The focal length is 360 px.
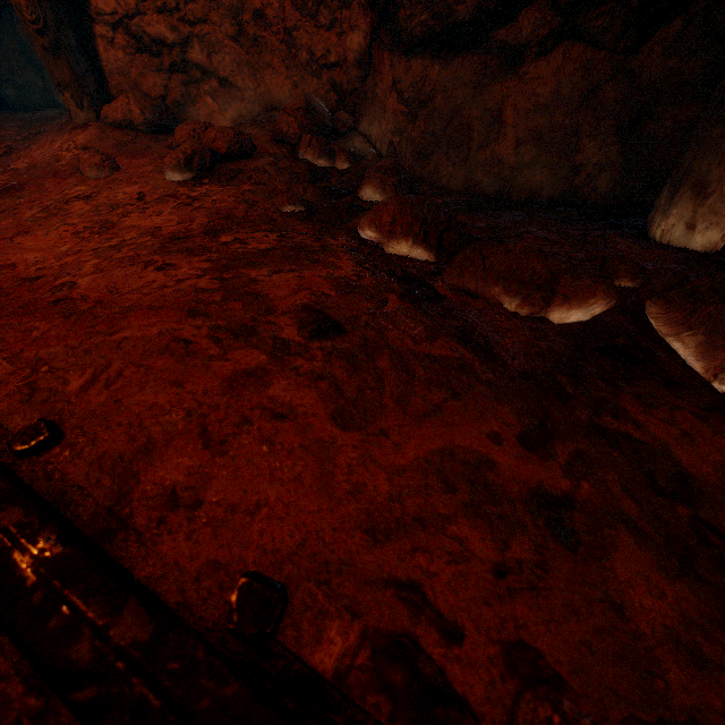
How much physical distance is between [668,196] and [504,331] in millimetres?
1005

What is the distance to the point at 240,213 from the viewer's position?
62.6 inches

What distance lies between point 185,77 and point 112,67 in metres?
0.46

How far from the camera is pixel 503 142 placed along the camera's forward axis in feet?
5.83

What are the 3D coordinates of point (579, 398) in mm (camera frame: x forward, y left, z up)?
(825, -494, -81)

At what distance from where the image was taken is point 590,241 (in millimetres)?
1394

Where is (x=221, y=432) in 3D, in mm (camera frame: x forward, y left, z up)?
(576, 224, -111)

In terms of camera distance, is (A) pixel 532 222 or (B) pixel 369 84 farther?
(B) pixel 369 84

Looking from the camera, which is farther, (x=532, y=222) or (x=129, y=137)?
(x=129, y=137)

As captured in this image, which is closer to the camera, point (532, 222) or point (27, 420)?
point (27, 420)

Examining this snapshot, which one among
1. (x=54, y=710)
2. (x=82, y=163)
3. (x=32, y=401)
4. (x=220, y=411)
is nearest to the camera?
(x=54, y=710)

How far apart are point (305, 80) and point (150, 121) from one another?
1126 mm

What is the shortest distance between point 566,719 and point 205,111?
3.60 m

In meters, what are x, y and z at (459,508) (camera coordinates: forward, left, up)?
(0.54, -0.14, -0.22)

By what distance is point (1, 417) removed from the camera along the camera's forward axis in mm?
621

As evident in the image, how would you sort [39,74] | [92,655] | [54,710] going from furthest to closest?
1. [39,74]
2. [54,710]
3. [92,655]

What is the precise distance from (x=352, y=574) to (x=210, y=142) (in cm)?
230

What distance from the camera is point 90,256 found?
49.9 inches

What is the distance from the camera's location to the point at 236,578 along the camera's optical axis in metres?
0.44

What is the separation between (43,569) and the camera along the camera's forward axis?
1.23 feet

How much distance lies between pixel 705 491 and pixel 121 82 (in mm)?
3739

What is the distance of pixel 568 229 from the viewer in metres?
1.50

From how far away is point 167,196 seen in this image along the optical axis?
179 centimetres
